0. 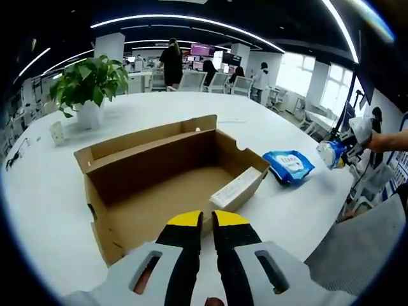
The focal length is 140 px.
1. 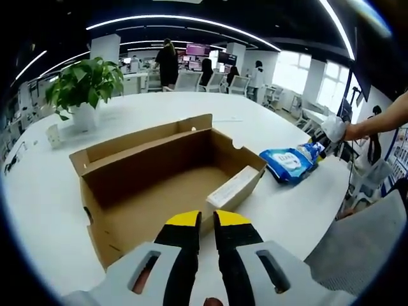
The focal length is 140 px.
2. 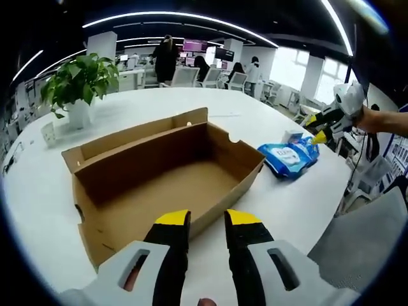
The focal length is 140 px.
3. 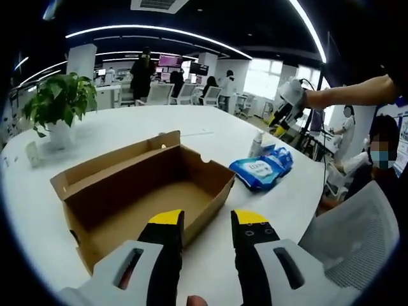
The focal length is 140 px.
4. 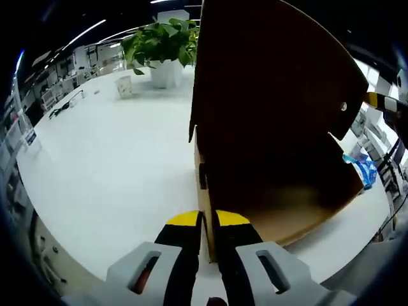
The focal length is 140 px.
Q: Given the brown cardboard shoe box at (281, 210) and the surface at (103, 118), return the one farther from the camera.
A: the surface at (103, 118)
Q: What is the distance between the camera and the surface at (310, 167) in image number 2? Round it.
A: 37 centimetres
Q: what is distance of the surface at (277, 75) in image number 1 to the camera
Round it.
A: 431 centimetres
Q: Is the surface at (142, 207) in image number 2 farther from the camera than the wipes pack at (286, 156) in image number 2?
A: no
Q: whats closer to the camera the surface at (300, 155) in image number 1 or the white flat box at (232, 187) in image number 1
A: the white flat box at (232, 187) in image number 1
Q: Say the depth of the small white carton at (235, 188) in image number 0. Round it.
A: 21 centimetres
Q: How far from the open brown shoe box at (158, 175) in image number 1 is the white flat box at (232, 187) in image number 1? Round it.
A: 15 centimetres
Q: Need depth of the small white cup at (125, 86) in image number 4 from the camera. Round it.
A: 40 centimetres
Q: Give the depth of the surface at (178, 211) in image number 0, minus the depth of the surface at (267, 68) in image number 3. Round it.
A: -404 centimetres
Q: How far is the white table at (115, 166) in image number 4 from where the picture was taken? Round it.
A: 22 centimetres
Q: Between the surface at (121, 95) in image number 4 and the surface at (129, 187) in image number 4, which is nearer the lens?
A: the surface at (129, 187) in image number 4
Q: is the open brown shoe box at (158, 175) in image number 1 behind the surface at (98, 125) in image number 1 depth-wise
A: no
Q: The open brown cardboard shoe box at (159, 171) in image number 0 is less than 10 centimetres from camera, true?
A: no
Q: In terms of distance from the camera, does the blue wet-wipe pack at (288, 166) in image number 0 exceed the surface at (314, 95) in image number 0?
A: no
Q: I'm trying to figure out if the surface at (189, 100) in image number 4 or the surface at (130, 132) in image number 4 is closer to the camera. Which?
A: the surface at (130, 132) in image number 4
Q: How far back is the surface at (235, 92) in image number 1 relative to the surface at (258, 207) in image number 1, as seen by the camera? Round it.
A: 272 centimetres
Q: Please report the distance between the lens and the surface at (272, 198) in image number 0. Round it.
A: 28 centimetres
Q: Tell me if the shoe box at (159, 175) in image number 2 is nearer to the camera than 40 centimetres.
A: yes
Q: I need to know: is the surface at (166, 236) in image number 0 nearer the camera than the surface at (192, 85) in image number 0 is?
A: yes
